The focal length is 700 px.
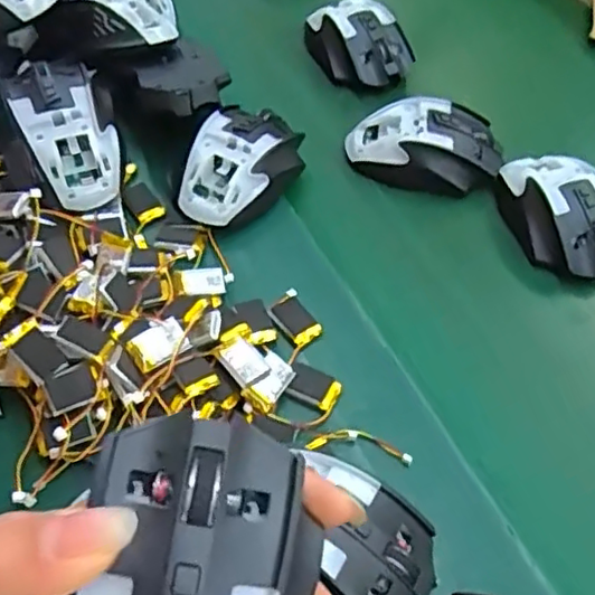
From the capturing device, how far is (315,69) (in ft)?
2.084

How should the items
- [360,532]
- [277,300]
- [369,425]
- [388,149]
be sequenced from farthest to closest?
[388,149] > [277,300] > [369,425] > [360,532]

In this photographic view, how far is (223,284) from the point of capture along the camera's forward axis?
0.455 m

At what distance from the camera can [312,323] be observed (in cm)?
43.7

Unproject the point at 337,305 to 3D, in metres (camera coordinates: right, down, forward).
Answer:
(0.026, 0.005, 0.448)

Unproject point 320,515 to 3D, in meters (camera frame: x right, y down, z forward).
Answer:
(0.007, 0.068, 0.216)

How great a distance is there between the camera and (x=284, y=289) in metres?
0.452

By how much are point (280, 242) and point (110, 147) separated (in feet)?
0.425

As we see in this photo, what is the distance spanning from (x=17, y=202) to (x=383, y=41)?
0.334 meters

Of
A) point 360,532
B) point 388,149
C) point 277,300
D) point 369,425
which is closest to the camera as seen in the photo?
point 360,532

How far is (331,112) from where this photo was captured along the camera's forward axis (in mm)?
596

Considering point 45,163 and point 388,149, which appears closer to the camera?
point 45,163

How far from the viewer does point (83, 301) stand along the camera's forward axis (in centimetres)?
41.0

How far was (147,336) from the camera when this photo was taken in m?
0.392

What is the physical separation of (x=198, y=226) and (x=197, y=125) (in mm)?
71

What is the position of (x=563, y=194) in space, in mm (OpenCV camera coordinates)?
(187, -73, 492)

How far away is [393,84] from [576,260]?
8.83 inches

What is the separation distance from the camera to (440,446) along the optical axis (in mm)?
390

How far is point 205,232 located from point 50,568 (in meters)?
0.338

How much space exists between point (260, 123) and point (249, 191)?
60 mm

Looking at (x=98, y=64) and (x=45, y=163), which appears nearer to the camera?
(x=45, y=163)

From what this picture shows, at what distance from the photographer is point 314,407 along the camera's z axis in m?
0.405

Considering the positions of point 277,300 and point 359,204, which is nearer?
point 277,300
